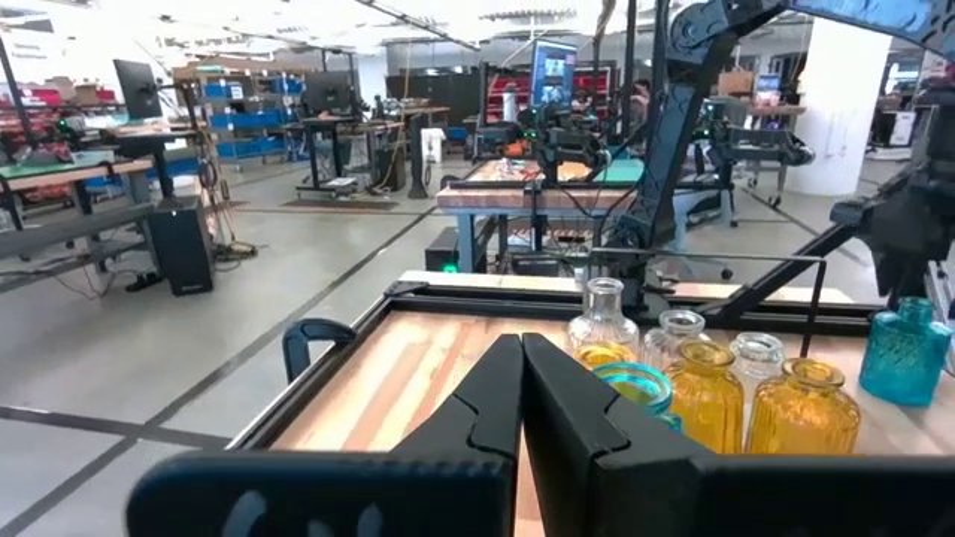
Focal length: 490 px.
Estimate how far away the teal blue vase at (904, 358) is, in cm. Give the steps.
Real size ≈ 11.4 cm
Edges: (894, 401), (919, 299)
Size in the image = sqrt((919 - 894)^2 + (401 - 299)^2) = 105 px
Depth = focal length * real size / size in the image = 490 * 11.4 / 105 = 53.2 cm
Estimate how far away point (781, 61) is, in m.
4.72
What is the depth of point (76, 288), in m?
3.48
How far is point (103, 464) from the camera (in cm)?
173.3
